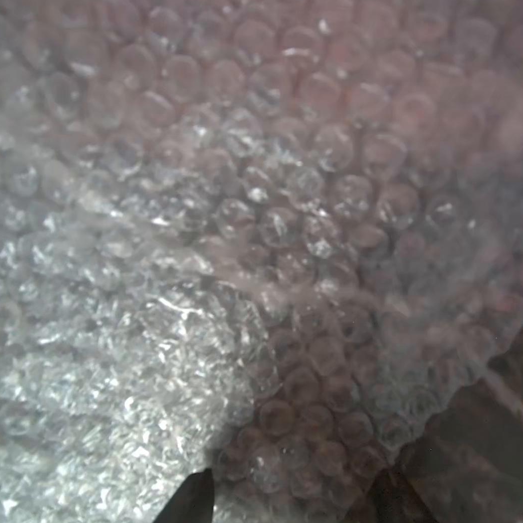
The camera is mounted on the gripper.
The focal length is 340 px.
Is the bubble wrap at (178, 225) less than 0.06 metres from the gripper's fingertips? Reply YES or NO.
NO.
